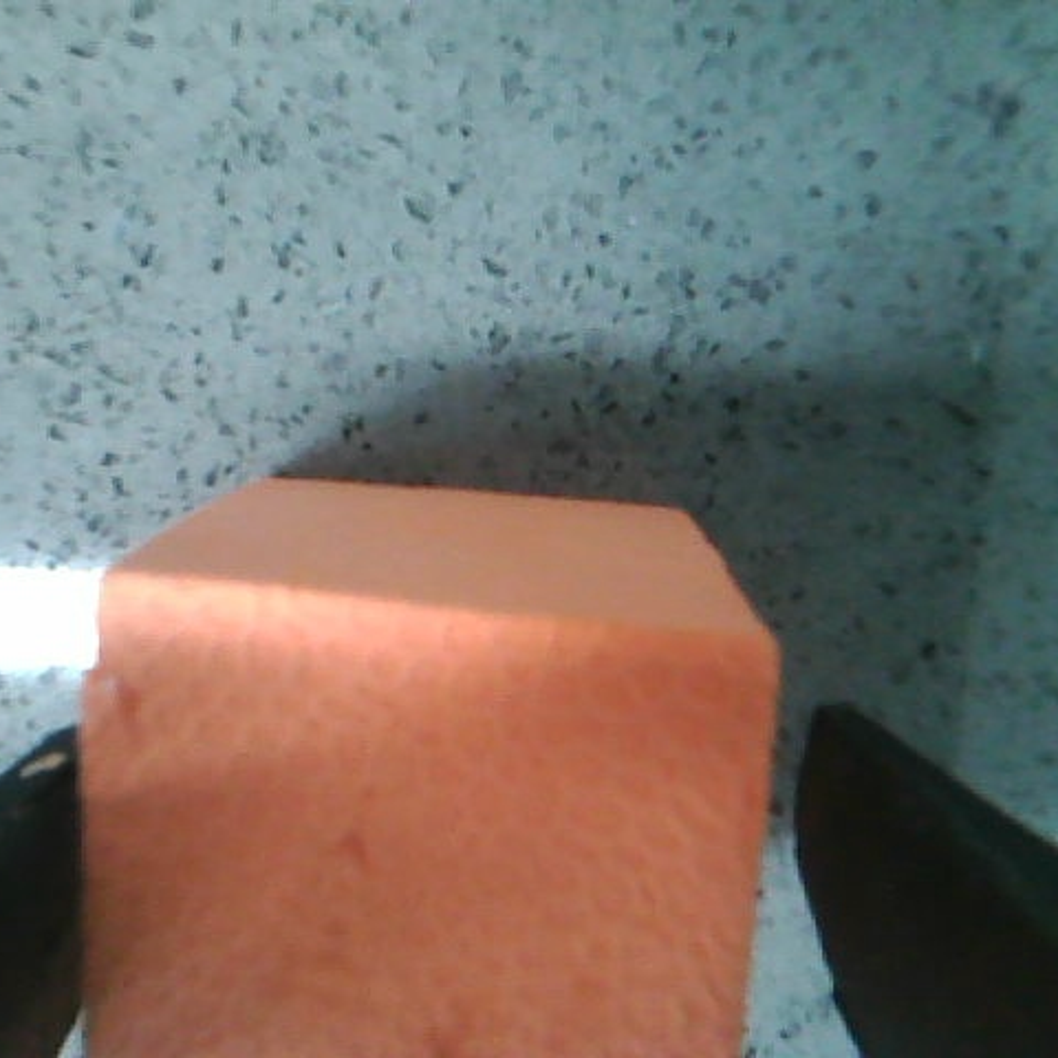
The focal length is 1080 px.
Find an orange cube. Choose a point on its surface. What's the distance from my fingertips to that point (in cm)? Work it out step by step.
Where the fingertips would meet: at (479, 801), depth ≈ 11.7 cm
Orange cube: at (428, 770), depth ≈ 9.4 cm
Ahead = object depth − fingertip depth = 9.4 − 11.7 = -2.3 cm
Right of the fingertips ≈ -0.5 cm
Down from the fingertips ≈ -0.9 cm
Distance = √(ahead² + right² + down²) = √((-2.3)² + (-0.5)² + (-0.9)²) = 2.5 cm
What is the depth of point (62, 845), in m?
0.098
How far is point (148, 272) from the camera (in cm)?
15.3
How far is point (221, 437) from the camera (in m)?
0.156
